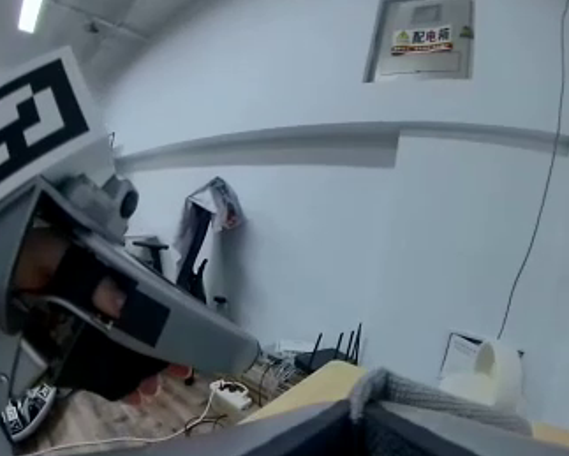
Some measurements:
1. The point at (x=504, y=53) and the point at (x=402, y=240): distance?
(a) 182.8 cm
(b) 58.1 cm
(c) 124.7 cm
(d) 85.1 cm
(d) 85.1 cm
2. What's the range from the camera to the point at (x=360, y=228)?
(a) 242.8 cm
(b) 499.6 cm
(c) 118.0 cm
(c) 118.0 cm
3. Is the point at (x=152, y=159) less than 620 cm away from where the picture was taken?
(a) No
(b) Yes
(b) Yes
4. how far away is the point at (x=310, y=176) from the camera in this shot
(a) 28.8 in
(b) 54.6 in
(b) 54.6 in
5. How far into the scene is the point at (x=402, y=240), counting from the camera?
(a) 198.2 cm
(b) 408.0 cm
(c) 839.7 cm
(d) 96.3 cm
(d) 96.3 cm
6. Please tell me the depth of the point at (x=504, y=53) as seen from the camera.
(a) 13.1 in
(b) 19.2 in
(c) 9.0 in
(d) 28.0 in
(d) 28.0 in
